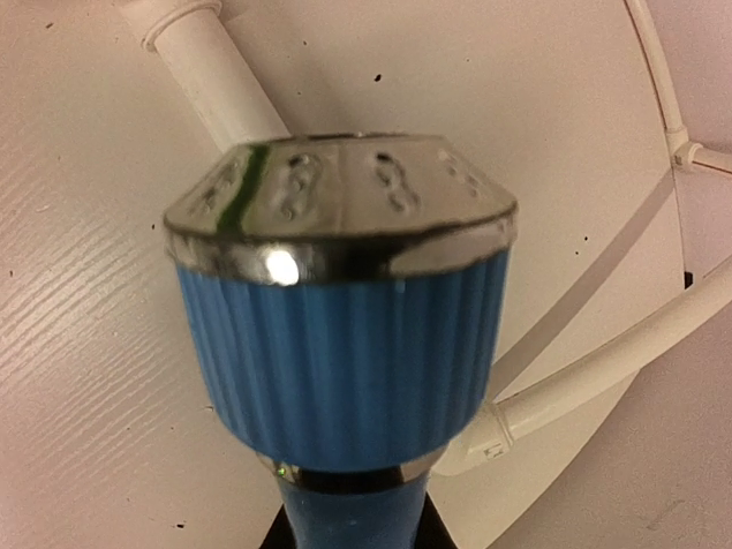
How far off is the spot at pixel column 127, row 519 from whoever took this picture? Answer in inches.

6.0

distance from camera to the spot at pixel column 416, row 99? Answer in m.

0.183

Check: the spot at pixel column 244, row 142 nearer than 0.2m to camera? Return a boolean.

true

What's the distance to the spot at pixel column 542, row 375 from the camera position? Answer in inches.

10.6

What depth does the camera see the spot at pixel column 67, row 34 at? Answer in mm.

108

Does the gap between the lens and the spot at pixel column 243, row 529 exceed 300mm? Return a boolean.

false

